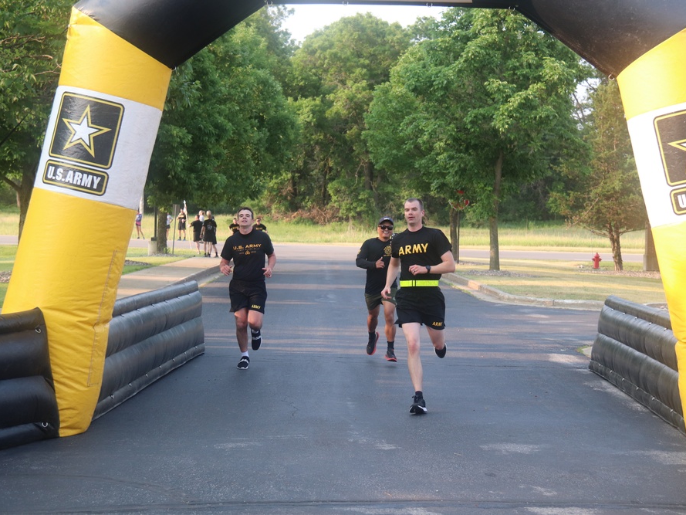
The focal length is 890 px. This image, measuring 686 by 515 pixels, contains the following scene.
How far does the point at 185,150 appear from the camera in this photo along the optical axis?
26.2 m

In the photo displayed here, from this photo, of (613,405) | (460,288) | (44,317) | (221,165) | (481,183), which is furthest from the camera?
(221,165)

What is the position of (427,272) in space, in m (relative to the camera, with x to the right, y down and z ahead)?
(0.84, 0.14, 8.78)

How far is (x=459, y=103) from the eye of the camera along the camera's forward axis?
29377 mm

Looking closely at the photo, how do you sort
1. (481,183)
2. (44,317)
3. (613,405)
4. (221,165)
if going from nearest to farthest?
(44,317) < (613,405) < (481,183) < (221,165)

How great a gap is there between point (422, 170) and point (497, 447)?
1040 inches

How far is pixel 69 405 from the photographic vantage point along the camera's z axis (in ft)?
24.3

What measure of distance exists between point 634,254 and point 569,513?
44.7 m

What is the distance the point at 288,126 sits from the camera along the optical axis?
4073 cm

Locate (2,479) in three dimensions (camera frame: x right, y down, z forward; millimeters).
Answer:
(-2283, 1491, 6032)

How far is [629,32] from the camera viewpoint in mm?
7196

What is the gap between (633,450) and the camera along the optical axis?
277 inches

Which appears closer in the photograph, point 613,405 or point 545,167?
point 613,405

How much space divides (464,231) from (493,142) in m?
47.8

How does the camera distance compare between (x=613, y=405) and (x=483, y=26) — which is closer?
(x=613, y=405)

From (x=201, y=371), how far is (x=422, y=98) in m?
23.6

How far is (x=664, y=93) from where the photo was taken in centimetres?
707

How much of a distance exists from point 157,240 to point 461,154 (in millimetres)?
14283

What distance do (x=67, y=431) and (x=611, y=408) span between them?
16.8 feet

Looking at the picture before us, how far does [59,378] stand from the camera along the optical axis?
744 centimetres

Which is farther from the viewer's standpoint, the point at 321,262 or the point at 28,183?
the point at 321,262

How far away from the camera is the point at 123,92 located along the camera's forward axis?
769cm

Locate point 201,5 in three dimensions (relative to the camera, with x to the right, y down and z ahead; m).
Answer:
(-1.21, -2.16, 7.69)
